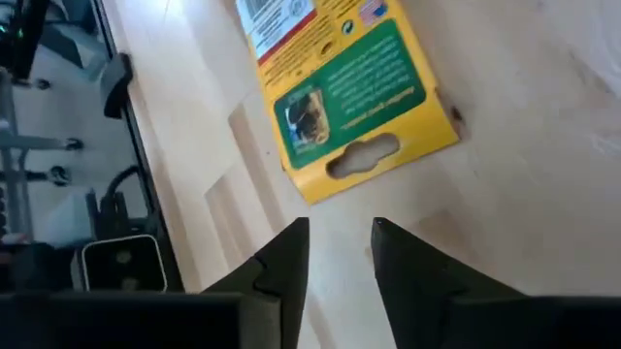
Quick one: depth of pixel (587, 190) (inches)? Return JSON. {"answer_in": 3.3}
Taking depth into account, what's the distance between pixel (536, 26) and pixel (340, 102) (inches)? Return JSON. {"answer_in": 2.5}
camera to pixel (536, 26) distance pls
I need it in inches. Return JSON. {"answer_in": 3.6}
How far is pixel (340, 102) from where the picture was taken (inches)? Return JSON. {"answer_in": 4.8}
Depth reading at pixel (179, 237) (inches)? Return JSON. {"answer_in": 8.5}
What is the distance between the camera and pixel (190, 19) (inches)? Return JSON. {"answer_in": 8.1}
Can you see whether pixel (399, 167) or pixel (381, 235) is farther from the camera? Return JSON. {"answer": "pixel (399, 167)"}
